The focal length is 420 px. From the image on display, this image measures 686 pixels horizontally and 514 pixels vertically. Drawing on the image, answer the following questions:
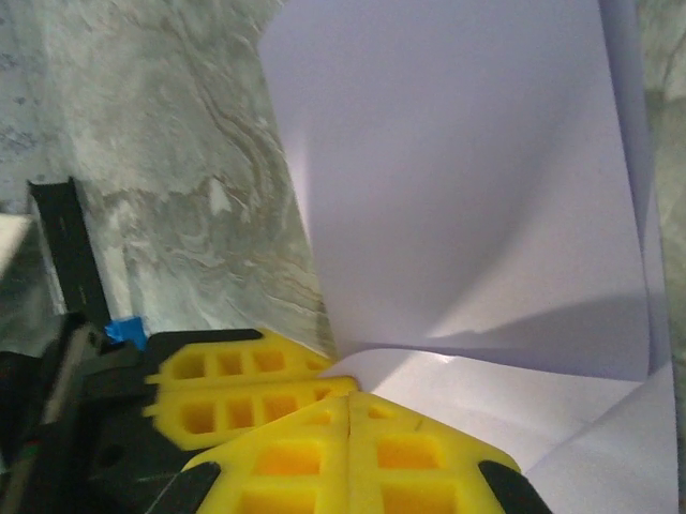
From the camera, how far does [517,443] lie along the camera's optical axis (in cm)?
10.4

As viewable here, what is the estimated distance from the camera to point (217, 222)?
0.208 metres

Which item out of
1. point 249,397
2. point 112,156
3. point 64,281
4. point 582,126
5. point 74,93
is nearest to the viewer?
point 582,126

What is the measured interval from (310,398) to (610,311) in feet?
0.284

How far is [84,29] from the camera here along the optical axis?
1.041 ft

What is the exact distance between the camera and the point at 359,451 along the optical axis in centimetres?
6.6

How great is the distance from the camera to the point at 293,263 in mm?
164

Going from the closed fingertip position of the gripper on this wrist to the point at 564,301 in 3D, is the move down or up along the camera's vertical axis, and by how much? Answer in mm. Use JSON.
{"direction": "up", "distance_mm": 26}

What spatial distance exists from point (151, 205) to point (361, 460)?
26.4cm

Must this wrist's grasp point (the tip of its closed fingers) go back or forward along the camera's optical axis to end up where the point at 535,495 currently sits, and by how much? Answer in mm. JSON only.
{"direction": "back", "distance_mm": 38}

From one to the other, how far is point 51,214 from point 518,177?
1.744 ft

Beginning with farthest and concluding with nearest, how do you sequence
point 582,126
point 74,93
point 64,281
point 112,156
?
point 64,281
point 74,93
point 112,156
point 582,126

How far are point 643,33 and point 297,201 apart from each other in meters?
0.108

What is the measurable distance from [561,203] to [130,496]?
0.122m

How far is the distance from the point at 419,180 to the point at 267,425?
2.72 inches

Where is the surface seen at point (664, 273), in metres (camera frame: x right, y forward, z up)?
(0.056, 0.073, -0.003)

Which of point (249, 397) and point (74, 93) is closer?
point (249, 397)

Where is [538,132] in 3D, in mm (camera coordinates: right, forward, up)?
(39, 84, 25)

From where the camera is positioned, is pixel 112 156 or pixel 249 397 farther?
pixel 112 156

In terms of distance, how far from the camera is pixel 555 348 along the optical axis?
0.091 meters

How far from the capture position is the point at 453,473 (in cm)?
6.1

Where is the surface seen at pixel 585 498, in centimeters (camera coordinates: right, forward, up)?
(5.4, 9.3, -5.4)

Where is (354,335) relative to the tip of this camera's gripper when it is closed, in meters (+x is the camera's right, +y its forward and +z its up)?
(0.002, 0.052, 0.008)

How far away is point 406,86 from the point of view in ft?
0.346

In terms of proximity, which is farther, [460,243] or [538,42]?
[460,243]

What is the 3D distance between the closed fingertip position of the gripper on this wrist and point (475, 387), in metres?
0.038

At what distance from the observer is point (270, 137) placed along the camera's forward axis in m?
0.157
